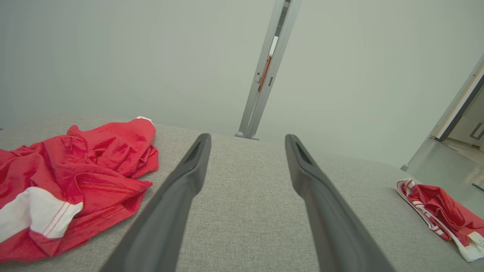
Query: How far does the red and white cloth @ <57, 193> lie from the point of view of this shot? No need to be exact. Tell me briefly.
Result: I'd say 179 millimetres.
